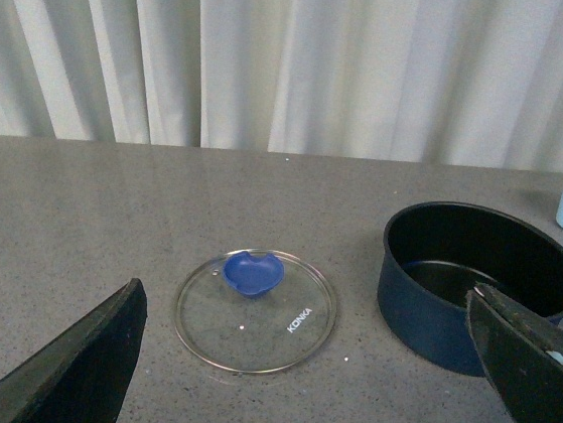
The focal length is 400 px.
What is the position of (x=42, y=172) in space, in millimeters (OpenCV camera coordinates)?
(-408, -66, 668)

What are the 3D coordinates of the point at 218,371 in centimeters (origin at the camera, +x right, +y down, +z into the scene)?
(-5.6, 14.1, 35.3)

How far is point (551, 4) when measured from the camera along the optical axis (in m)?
0.56

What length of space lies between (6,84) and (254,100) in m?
0.48

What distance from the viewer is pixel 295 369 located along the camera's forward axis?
0.36m

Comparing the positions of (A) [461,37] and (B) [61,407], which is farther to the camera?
(A) [461,37]

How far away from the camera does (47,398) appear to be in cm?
6.2

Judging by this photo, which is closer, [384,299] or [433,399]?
[433,399]

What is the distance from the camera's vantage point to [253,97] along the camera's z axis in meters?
0.71

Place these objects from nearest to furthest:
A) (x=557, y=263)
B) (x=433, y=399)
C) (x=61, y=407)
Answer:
1. (x=61, y=407)
2. (x=433, y=399)
3. (x=557, y=263)

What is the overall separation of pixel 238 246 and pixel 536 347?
17.39 inches

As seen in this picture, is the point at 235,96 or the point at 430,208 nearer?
the point at 430,208

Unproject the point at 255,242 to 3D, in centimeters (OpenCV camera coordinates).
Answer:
(-3.4, 3.9, 51.5)

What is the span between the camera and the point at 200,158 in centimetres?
72.3

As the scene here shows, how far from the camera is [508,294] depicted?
440mm

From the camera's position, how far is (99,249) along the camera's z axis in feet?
1.63

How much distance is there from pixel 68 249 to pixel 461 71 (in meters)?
0.64

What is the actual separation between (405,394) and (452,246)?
194mm

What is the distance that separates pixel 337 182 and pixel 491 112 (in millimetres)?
274

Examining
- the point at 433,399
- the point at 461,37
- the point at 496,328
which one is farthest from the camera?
the point at 461,37

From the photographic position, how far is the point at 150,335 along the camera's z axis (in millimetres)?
382

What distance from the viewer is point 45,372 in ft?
0.22

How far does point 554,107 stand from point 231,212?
1.817 feet
